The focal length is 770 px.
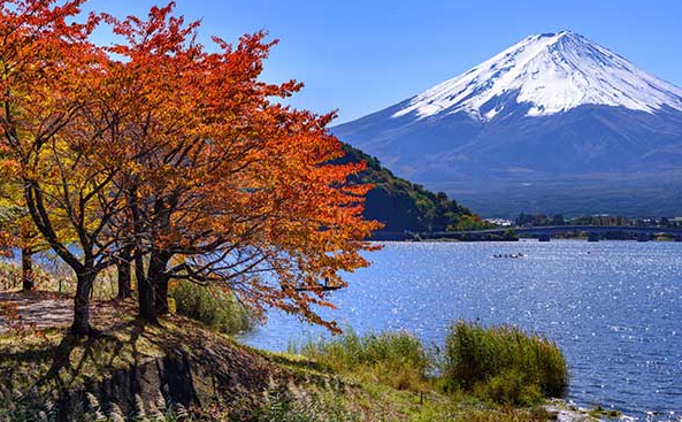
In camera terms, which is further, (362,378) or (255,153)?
(362,378)

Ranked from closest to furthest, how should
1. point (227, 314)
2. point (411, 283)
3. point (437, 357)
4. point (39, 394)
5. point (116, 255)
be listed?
1. point (39, 394)
2. point (116, 255)
3. point (437, 357)
4. point (227, 314)
5. point (411, 283)

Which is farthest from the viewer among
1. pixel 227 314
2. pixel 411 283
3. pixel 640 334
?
pixel 411 283

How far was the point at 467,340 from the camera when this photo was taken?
20.7m

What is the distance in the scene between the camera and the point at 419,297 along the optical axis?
187 feet

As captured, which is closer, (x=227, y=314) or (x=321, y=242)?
(x=321, y=242)

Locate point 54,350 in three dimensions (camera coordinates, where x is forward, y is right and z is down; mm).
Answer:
(13116, -4849, 2357)

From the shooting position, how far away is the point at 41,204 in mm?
13911

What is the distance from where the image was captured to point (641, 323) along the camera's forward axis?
41.5m

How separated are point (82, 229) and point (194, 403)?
370cm

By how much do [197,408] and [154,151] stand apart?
4894 mm

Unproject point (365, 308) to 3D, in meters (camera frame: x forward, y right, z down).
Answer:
(48.62, 1.52, 6.14)

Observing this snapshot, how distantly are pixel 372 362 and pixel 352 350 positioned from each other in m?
0.78

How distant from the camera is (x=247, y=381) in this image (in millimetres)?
15604

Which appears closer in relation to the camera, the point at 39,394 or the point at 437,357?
the point at 39,394

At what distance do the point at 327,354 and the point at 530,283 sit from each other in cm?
5196

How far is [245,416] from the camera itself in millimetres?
13891

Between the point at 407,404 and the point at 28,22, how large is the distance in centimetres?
1092

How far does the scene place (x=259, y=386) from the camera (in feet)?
51.1

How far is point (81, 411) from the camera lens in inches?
455

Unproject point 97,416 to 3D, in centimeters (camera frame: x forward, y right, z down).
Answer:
(1121, -353, 298)

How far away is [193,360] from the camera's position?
14.9 meters

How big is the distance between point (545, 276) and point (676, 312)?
3178cm
